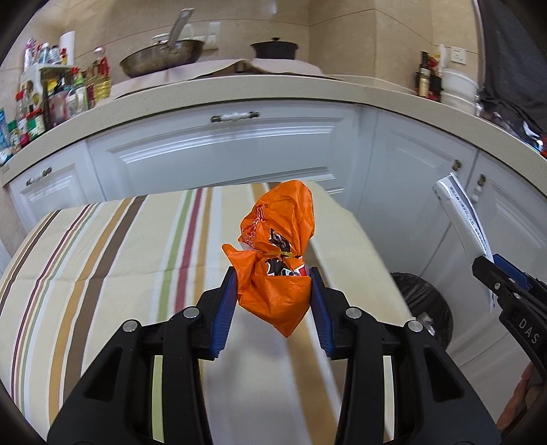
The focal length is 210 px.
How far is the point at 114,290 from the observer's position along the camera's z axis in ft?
0.657

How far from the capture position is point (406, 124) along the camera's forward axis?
0.453m

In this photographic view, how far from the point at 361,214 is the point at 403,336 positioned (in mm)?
746

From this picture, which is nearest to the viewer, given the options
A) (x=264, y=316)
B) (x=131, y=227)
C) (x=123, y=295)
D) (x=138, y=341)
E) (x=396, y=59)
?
(x=138, y=341)

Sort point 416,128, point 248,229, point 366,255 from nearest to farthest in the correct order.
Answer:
point 248,229
point 366,255
point 416,128

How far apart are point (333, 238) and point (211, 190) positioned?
249 mm

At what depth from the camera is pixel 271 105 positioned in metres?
0.483

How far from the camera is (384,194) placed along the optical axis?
613 millimetres

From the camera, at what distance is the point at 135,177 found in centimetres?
45.9

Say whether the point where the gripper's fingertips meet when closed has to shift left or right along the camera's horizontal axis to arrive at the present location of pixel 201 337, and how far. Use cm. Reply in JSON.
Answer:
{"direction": "left", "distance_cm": 2.7}

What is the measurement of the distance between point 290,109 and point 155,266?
0.489 metres

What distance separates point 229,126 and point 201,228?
0.307 meters

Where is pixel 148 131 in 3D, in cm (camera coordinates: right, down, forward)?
(-29.9, -21.3, 40.6)

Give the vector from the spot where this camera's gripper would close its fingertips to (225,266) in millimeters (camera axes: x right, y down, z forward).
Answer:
(-58, 20, 114)

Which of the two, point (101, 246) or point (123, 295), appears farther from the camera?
point (101, 246)

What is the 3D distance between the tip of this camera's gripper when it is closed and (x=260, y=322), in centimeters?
8.5

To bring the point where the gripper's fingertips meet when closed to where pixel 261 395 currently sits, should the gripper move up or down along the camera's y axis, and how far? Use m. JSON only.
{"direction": "down", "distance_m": 0.106}

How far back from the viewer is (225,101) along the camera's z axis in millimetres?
436

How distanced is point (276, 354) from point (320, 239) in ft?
0.546

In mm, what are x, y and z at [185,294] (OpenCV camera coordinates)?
(-98, 81, 209)

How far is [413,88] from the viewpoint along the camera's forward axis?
66.1cm

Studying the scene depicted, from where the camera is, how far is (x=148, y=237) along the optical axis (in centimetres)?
28.5

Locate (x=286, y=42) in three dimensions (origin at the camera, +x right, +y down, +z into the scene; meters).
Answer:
(0.045, -0.663, 0.573)

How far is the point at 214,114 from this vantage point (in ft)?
1.461

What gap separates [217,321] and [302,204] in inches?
3.36

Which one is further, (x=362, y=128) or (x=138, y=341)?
(x=362, y=128)

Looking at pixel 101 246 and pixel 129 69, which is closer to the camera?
pixel 101 246
